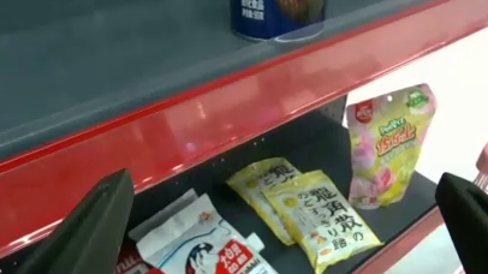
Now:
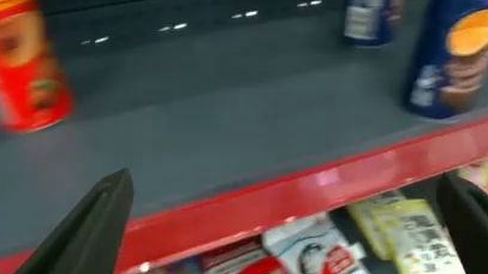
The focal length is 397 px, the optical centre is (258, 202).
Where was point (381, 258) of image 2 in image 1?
[286, 244]
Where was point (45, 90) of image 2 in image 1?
out of view
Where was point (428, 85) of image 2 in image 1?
out of view
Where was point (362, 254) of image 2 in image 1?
[260, 245]
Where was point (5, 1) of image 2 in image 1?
out of view
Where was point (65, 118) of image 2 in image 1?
out of view
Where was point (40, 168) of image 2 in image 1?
out of view
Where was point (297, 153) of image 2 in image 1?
[65, 110]
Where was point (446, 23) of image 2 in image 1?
out of view
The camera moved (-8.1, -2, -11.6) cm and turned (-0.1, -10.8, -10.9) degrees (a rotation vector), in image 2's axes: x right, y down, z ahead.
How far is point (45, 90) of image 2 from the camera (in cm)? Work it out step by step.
Match in image 1: out of view, so can't triangulate
Depth ≈ 35.0 cm
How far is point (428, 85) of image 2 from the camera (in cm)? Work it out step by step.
Match in image 1: out of view, so can't triangulate
Depth ≈ 34.2 cm
